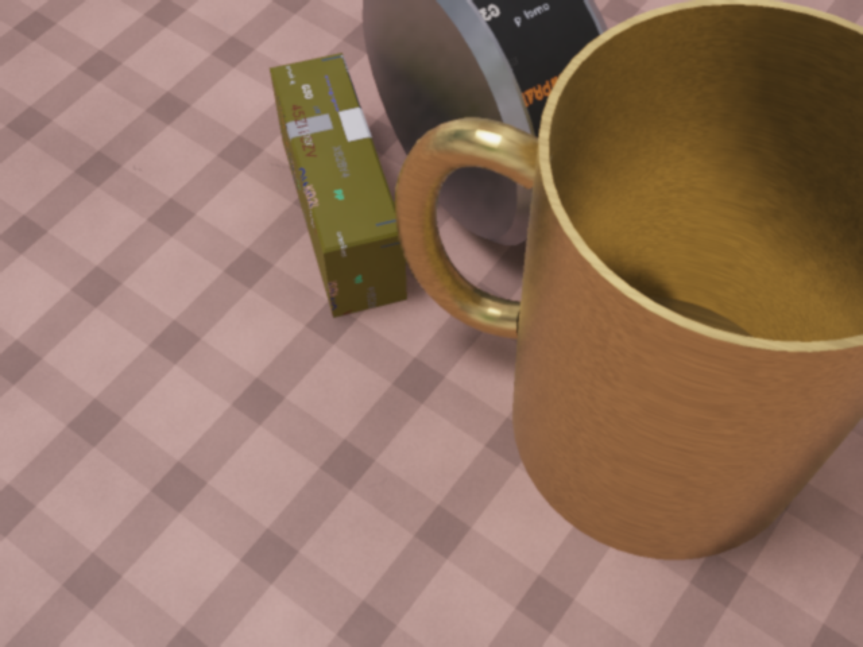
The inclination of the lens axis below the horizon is 59°.
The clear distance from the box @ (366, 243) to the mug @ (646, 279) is 0.5 inches.
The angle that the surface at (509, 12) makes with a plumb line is 71°.
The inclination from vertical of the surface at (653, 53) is 0°.
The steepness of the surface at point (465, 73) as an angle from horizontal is 90°.
